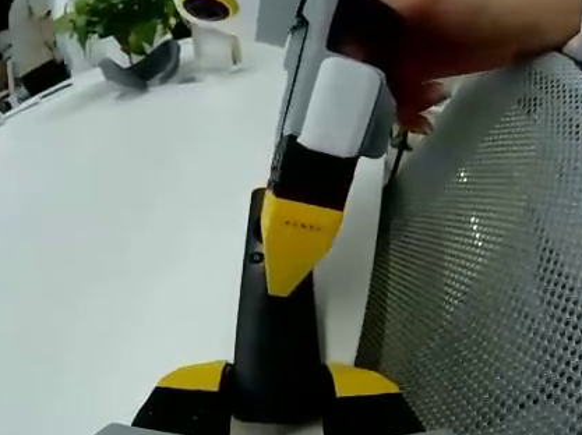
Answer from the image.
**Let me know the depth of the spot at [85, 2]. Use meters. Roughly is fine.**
Maybe 0.39 m.

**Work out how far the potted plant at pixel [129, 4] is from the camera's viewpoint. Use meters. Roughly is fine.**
The potted plant at pixel [129, 4] sits about 0.41 m away.

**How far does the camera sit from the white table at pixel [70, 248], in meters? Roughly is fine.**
It's about 0.18 m away.

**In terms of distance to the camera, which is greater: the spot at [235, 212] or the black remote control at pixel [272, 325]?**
The spot at [235, 212] is more distant.

